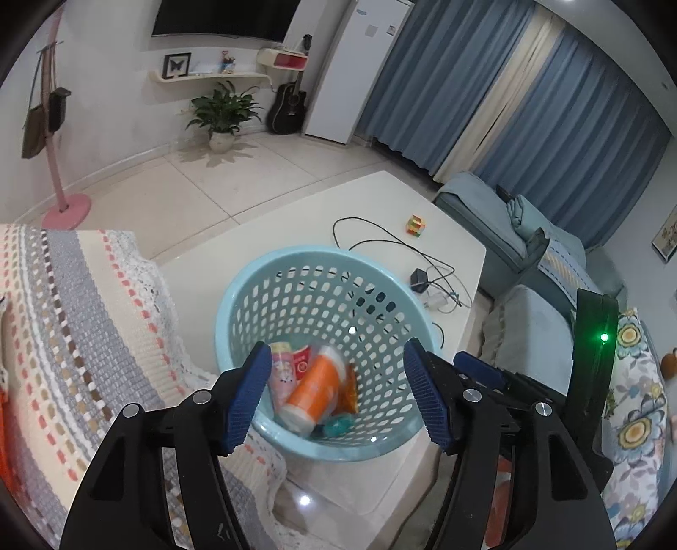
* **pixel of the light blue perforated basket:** (296, 271)
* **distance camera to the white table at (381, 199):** 1.041 metres.
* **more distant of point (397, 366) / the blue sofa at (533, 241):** The blue sofa at (533, 241).
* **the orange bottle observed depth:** 0.322 metres.
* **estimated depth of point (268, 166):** 1.666 metres.
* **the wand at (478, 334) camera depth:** Wand not visible.
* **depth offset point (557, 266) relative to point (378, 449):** 0.781 metres.
